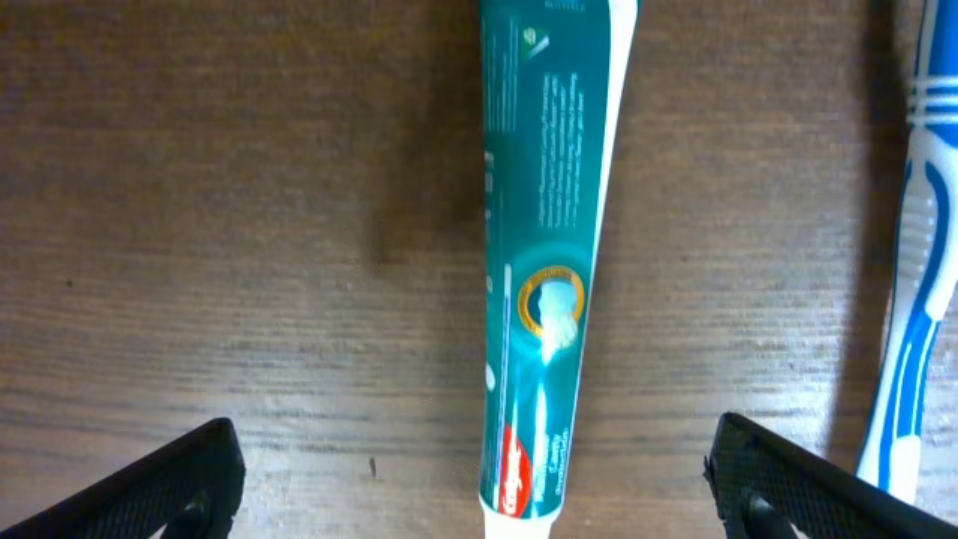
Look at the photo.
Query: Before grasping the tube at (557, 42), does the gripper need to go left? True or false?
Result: False.
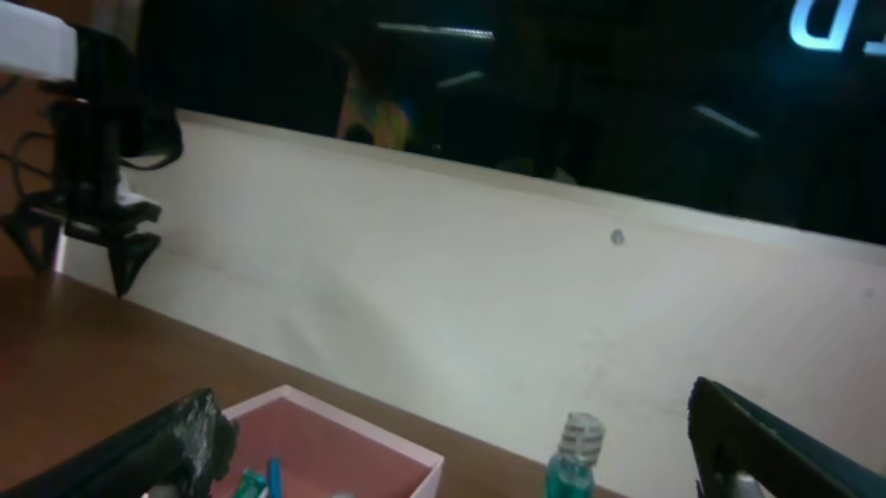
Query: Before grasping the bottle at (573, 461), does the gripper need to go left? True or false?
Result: False.
